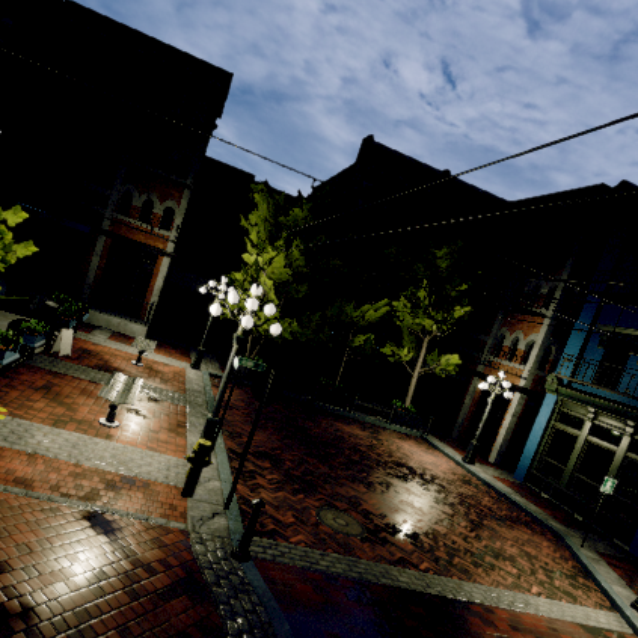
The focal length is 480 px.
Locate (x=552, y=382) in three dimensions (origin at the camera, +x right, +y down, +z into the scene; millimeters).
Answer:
(8586, 2441, 18474)

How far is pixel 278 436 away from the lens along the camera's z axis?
44.4 ft

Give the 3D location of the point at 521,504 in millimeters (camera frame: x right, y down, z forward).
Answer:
(6172, 5780, 15010)

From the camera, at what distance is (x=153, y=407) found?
38.3 feet

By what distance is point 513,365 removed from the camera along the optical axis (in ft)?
66.6

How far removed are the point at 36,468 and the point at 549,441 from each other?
56.7 ft

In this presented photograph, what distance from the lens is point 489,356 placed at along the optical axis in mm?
23254

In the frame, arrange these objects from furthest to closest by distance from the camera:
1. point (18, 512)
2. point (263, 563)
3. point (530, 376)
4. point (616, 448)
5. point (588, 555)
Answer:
point (530, 376)
point (616, 448)
point (588, 555)
point (263, 563)
point (18, 512)

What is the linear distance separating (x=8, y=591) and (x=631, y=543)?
52.0 ft

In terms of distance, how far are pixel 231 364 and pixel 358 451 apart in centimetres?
702

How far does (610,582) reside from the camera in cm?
1086

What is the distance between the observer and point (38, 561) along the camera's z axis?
4913 millimetres

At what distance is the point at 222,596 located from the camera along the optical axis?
5.59 m

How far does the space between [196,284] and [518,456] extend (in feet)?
57.1

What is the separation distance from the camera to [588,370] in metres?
17.9

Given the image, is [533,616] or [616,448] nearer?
[533,616]

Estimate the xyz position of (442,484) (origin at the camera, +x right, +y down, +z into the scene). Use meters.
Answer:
(3.71, 5.10, 14.66)

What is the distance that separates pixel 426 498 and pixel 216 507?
6.97 m

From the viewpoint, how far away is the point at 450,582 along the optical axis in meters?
8.31

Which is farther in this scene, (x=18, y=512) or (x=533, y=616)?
(x=533, y=616)

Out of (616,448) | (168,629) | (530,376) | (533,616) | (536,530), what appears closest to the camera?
(168,629)

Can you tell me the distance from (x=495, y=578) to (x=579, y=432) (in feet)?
32.0

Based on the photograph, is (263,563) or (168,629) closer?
(168,629)
